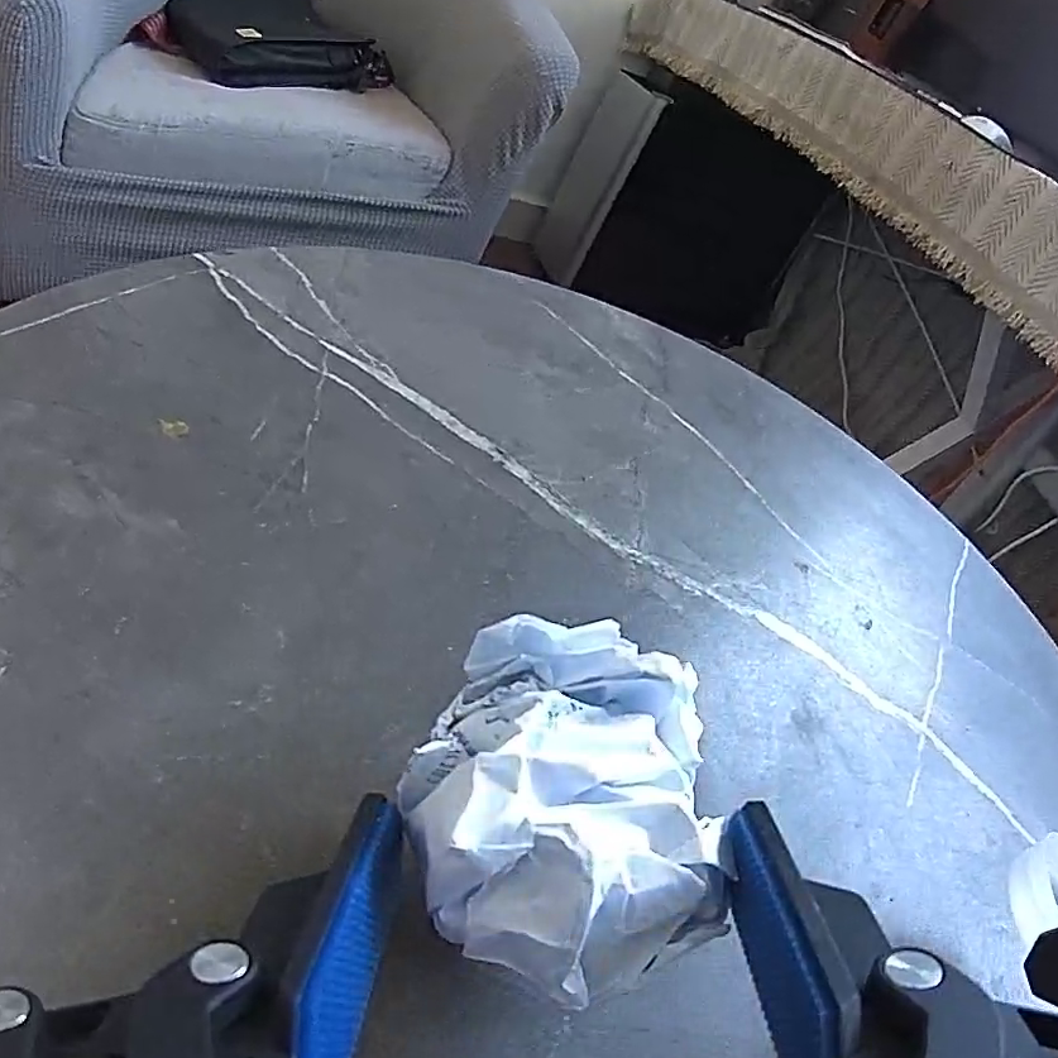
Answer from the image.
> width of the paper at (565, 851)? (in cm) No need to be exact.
4 centimeters
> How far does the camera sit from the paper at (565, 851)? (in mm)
97 millimeters
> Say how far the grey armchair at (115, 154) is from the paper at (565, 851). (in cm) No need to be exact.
91 centimeters
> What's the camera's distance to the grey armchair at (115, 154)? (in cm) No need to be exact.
64 centimeters
